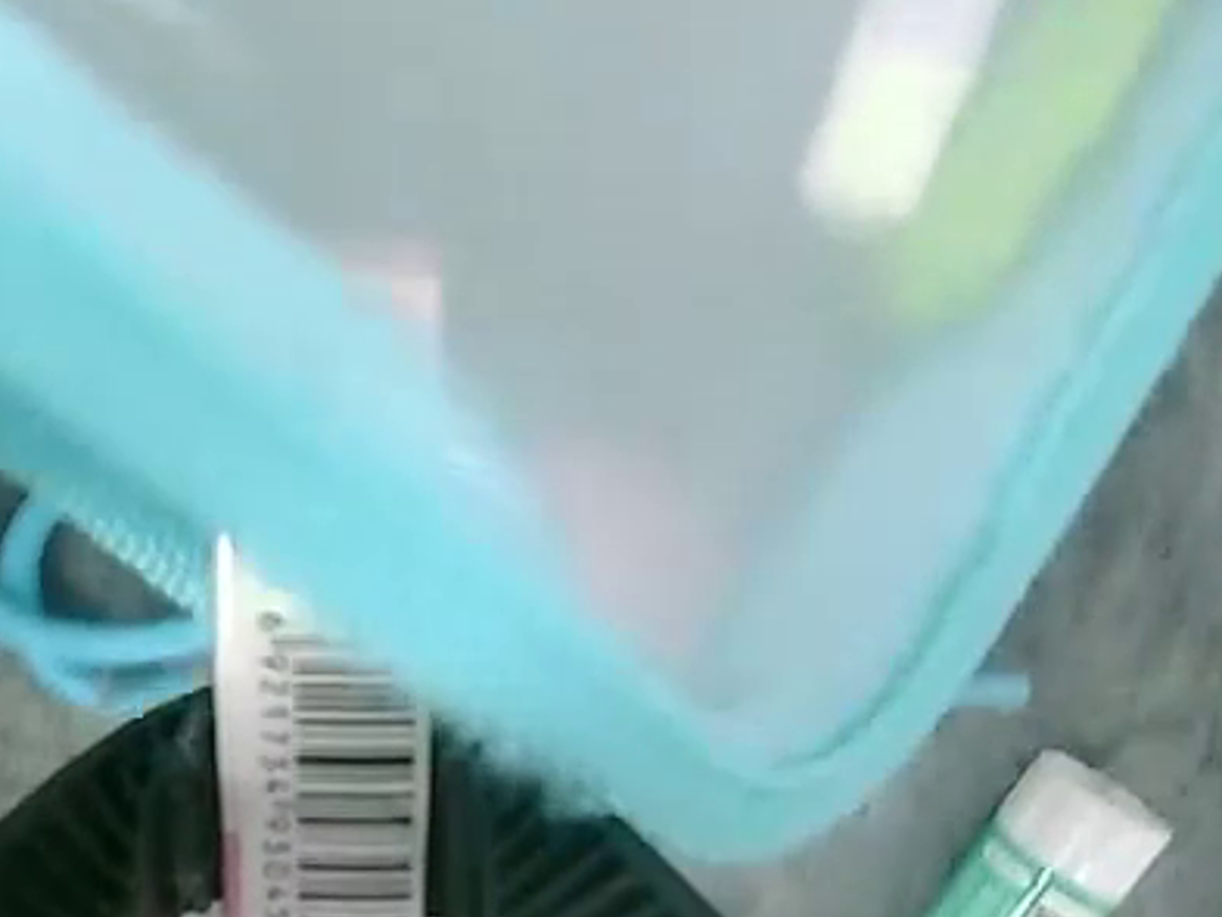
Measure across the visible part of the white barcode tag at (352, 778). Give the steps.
Real size: about 1.8 cm
Opposite edges: (219, 778), (430, 778)
Apparent size = 430 - 219 = 211 px
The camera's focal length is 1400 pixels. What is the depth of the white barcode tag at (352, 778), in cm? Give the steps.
Distance from the camera = focal length * real size / apparent size = 1400 * 1.8 / 211 = 11.9 cm
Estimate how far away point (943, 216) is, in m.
0.181
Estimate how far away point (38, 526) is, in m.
0.188
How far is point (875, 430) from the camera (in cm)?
18.5
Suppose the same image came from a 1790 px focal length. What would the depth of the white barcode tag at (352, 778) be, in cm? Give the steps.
Distance from the camera = focal length * real size / apparent size = 1790 * 1.8 / 211 = 15.3 cm
